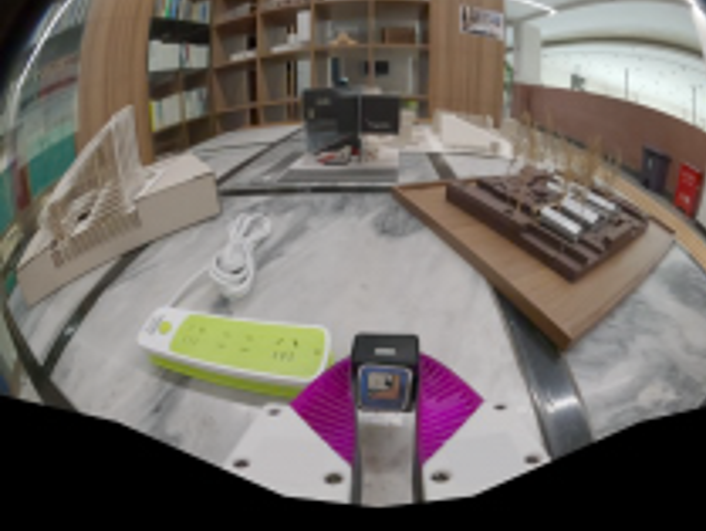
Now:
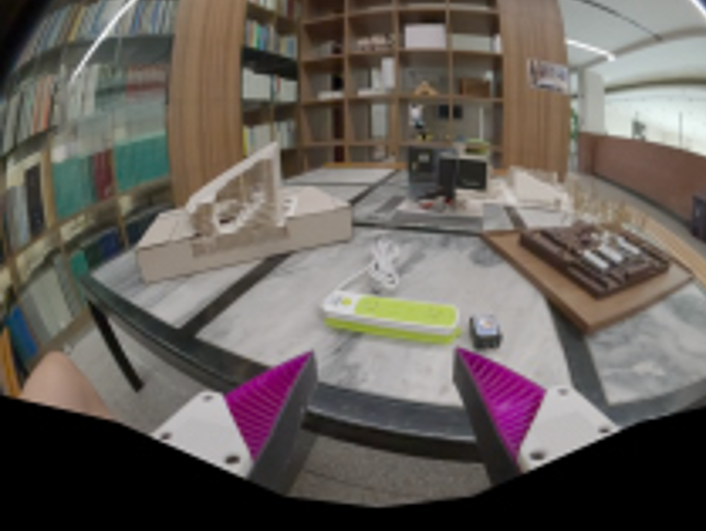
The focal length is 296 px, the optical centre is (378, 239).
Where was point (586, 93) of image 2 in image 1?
[521, 45]
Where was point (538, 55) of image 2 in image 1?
[471, 2]
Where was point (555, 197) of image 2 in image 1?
[492, 142]
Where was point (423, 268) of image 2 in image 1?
[301, 250]
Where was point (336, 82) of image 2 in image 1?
[251, 43]
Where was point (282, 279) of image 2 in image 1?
[126, 285]
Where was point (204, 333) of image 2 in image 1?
[55, 373]
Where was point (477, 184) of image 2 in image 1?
[388, 126]
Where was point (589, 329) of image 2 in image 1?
[567, 340]
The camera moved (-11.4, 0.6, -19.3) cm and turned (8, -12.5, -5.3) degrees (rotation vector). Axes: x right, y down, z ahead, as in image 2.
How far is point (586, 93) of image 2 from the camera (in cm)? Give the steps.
In image 1: (521, 45)
Lens distortion: too large to triangulate
Depth ≈ 500.7 cm
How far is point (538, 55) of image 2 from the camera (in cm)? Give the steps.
In image 1: (471, 2)
Lens distortion: too large to triangulate
Depth ≈ 223.3 cm
